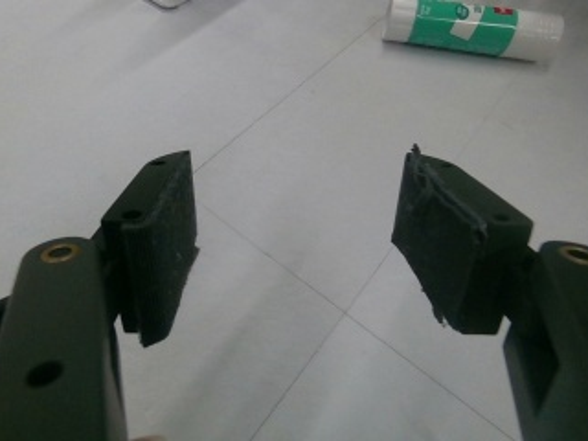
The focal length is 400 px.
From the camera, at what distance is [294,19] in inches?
10.16

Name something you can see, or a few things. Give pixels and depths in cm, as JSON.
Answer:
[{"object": "glue stick", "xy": [473, 28], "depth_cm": 23.4}]

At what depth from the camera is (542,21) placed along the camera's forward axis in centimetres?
23.2

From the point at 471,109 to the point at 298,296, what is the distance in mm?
149

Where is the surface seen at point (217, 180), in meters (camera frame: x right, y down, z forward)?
(-0.036, -0.018, 0.185)

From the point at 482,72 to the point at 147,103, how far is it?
0.195 meters

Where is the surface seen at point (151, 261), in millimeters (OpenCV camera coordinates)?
(-29, 8, 79)

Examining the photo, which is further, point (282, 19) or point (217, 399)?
point (282, 19)

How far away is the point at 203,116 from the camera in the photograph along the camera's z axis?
0.206 meters

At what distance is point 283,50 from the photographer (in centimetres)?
24.1

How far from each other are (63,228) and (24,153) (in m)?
0.051

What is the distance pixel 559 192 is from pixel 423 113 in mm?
76

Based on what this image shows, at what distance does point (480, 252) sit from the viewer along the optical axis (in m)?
0.080

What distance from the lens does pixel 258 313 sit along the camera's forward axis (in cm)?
15.3

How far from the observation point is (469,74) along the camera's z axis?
0.242 metres

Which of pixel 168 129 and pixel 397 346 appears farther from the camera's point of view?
pixel 168 129

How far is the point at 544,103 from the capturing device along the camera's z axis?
9.20 inches

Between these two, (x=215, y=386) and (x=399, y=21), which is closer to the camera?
(x=215, y=386)
